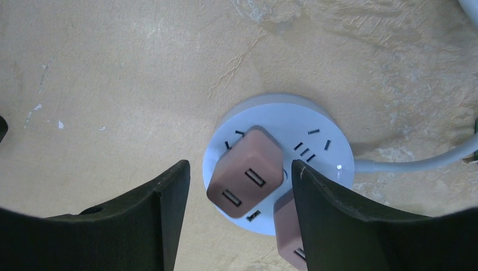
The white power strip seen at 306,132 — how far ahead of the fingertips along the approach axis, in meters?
About 0.023 meters along the axis.
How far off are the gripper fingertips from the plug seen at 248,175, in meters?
0.023 meters from the fingertips.
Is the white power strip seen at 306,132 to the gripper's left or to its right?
Looks like right.
